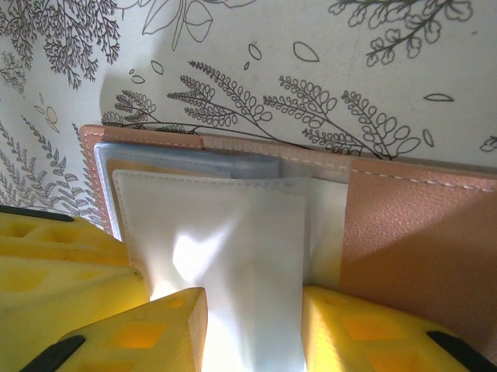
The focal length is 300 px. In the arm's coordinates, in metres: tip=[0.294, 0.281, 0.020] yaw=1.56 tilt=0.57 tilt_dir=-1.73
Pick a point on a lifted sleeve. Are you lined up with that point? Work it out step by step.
Lifted sleeve: at (226, 241)
Going straight down, the gripper lands at: (255, 300)
Offset right in the image: about -0.008 m
Offset up in the image: about 0.019 m
Image right, in the arm's axes = (cos(yaw), sin(yaw)) = (cos(1.56), sin(1.56)) = (0.011, 1.000)
Image up, in the arm's axes = (-sin(yaw), cos(yaw)) = (-1.000, 0.011)
Move = offset right * image right + offset up * image up = -0.008 * (0.011, 1.000) + 0.019 * (-1.000, 0.011) = (-0.019, -0.008) m
Goal = tip + move = (0.294, 0.281) + (-0.019, -0.008) = (0.275, 0.273) m
Distance to move = sqrt((-0.019)^2 + (-0.008)^2) = 0.021 m
Lined up (within 0.02 m)? 0.021 >= 0.02, so no
